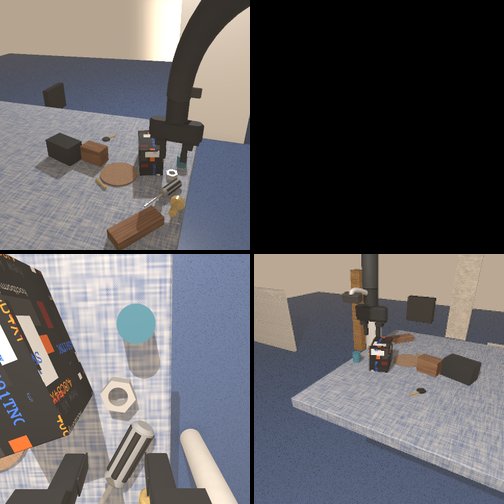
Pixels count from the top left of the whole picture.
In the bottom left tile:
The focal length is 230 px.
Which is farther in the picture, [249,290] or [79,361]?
[249,290]

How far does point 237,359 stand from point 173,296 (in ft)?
1.177

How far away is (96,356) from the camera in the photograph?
19.6 centimetres

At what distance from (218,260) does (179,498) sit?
92.6cm

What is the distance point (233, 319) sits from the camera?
0.871 meters

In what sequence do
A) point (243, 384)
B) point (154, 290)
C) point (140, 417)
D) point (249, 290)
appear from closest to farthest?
point (154, 290) → point (140, 417) → point (249, 290) → point (243, 384)

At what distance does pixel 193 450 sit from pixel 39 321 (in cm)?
81.8

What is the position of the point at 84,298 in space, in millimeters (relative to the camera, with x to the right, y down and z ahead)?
(-32, -64, 184)

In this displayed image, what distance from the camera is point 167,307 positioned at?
7.20 inches

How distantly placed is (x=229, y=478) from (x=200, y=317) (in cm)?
74.1

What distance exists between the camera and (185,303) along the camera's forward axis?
2.840 ft

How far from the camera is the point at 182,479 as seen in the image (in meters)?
1.060

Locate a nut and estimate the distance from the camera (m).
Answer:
(115, 403), 0.197 m

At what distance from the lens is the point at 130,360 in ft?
0.639

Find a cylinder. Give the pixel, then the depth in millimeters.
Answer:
(135, 323), 156 millimeters

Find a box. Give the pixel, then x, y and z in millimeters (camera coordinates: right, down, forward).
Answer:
(16,361), at (-56, -9, 120)

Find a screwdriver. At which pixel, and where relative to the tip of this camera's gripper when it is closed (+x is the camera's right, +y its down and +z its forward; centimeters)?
(127, 456), offset (0.8, 1.4, 5.0)

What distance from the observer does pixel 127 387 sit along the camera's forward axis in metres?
0.187

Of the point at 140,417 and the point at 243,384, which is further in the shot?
the point at 243,384

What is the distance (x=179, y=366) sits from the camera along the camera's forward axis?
3.043ft

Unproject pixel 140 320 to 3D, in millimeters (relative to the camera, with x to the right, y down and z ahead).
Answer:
(10, -39, 155)
